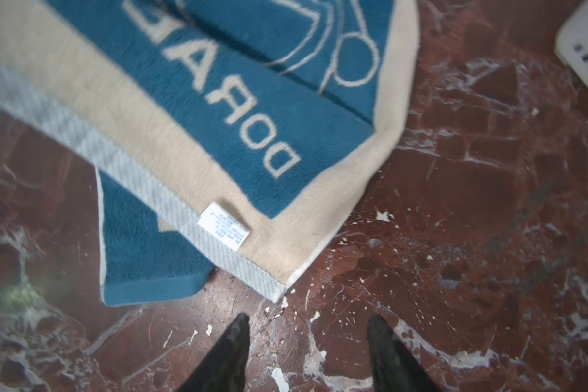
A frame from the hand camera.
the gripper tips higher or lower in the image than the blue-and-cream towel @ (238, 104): Lower.
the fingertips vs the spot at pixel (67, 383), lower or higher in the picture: Higher.
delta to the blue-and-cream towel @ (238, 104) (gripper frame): Left: 4.5 centimeters, up: 7.2 centimeters and forward: 10.3 centimeters.
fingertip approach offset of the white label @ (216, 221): 7.8 centimeters.
